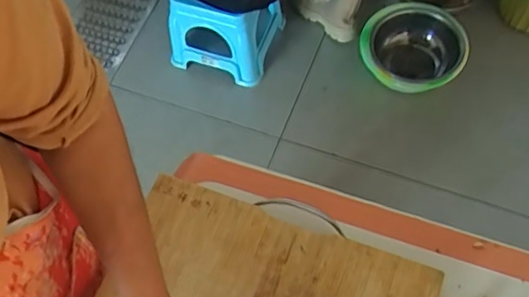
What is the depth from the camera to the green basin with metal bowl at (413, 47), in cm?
146.4
